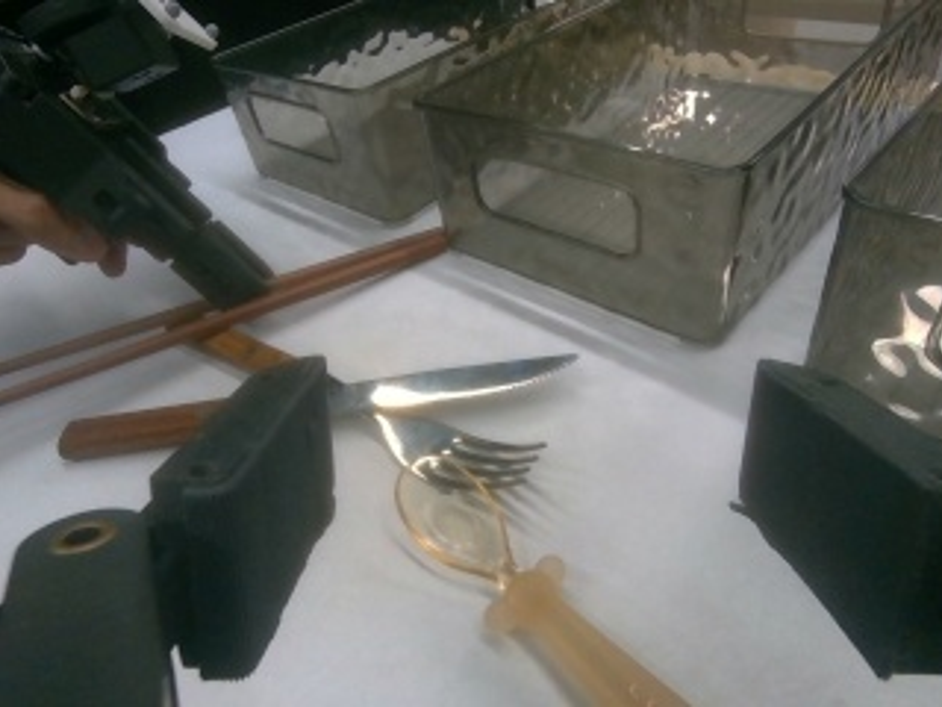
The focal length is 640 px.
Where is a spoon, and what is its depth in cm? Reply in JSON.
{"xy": [451, 519], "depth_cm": 20.9}
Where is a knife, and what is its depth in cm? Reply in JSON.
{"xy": [122, 434], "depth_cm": 24.7}
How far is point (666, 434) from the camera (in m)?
0.223
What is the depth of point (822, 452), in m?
0.078
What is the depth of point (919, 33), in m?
0.297
